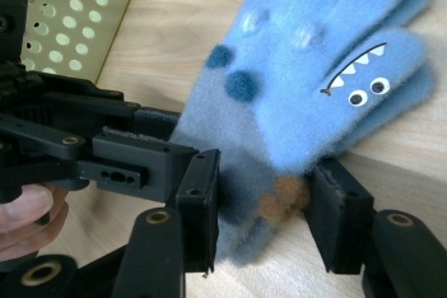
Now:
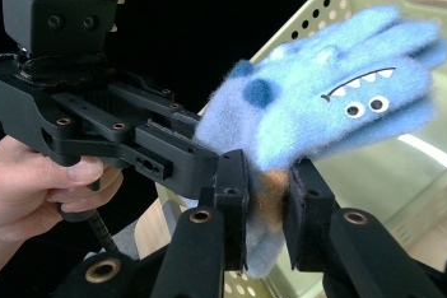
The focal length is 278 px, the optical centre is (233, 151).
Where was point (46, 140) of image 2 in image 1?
moved
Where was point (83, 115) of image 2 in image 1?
moved
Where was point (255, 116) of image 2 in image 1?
moved
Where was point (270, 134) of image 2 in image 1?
moved
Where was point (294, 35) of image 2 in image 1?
out of view
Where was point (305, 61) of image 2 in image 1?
moved
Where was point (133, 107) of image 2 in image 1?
moved
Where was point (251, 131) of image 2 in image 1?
moved
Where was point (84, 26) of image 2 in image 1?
moved
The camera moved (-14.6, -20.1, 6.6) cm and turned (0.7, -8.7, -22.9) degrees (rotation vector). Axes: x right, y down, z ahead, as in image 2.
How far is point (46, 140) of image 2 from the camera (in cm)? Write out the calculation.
Match in image 1: it moved, so can't triangulate
Depth: about 12.6 cm
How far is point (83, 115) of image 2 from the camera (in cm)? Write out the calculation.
Match in image 1: it moved, so can't triangulate
Depth: about 12.6 cm
